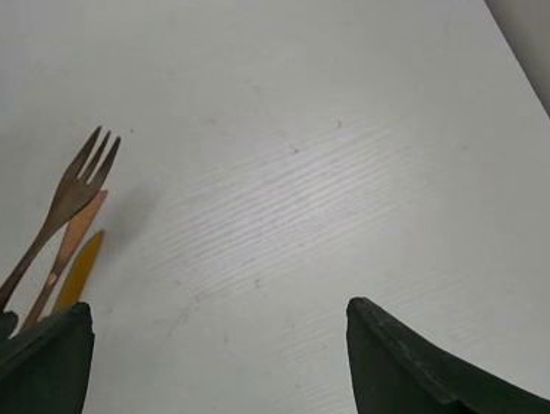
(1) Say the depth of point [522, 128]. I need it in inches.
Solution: 17.0
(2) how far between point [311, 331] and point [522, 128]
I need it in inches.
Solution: 8.3
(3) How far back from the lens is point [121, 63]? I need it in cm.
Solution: 44.5
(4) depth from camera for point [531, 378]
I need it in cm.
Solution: 39.2
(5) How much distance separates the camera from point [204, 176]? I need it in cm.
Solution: 42.4
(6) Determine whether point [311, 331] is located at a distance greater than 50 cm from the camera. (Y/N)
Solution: N
